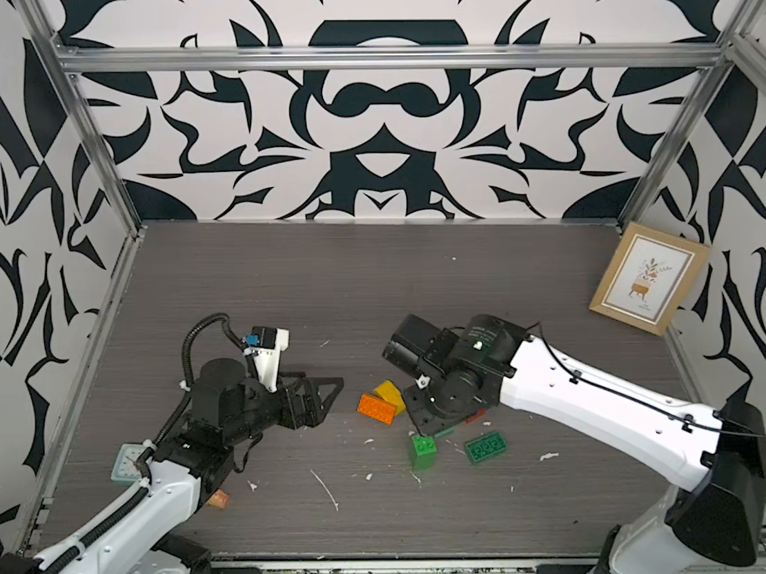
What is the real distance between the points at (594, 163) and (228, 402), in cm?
93.5
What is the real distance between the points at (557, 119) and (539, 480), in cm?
69.5
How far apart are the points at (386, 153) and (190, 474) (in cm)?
77.0
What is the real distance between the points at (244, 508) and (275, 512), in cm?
5.0
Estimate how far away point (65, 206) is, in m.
1.00
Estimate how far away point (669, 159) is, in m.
1.10
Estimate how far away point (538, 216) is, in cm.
127.9
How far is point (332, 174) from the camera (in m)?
1.17
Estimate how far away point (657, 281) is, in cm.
100.8
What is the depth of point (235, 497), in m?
0.84
